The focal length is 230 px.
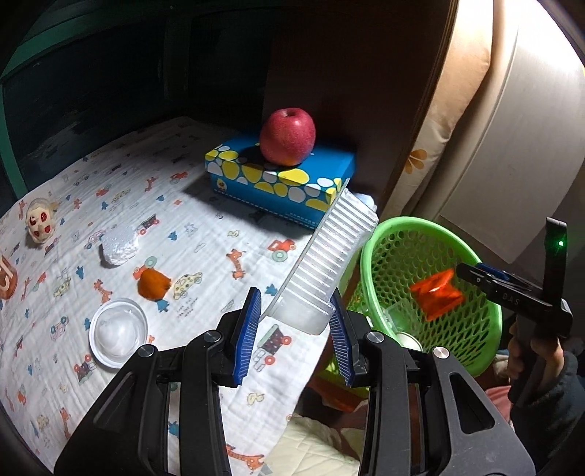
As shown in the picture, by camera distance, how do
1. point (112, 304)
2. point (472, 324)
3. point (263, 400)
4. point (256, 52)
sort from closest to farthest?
point (263, 400) → point (112, 304) → point (472, 324) → point (256, 52)

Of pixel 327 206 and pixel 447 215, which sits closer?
pixel 327 206

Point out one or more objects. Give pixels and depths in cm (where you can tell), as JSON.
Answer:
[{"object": "blue tissue box", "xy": [278, 175], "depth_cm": 30.9}, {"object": "orange peel", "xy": [153, 283], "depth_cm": 24.5}, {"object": "white crumpled wad", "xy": [119, 247], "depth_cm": 25.8}, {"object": "red apple", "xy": [286, 136], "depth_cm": 28.2}, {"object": "clear ribbed plastic tray", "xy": [325, 264]}, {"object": "green mesh basket", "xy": [471, 256]}]

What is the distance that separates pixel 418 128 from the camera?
1.066ft

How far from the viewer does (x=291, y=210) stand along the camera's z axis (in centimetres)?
34.8

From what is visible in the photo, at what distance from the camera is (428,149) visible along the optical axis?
56.3 cm

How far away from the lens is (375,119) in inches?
13.33

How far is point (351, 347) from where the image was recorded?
0.07 metres

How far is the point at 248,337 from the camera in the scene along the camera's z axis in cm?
8.7

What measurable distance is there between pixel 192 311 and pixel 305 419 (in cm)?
28.7

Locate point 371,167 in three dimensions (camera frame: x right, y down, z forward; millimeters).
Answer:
(147, -133, 400)

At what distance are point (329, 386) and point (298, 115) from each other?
1.776 ft

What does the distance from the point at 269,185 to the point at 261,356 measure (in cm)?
22.9

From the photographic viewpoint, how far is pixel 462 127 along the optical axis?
1.729ft

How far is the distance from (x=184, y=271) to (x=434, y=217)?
0.70 m

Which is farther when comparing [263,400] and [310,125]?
[310,125]

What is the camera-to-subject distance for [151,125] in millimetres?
587

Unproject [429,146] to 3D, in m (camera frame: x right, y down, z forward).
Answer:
(0.412, -0.274, 0.556)
